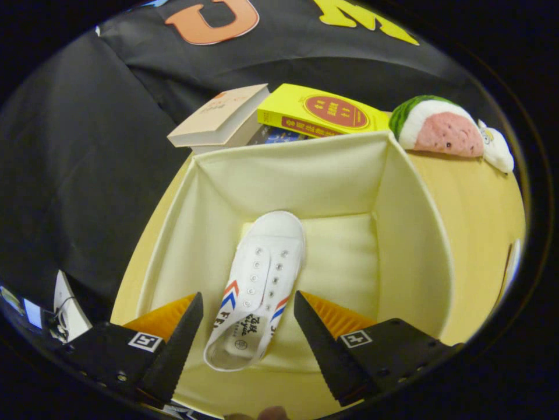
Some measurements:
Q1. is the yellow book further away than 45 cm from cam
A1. no

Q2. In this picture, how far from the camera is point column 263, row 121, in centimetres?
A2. That's 33.2 cm.

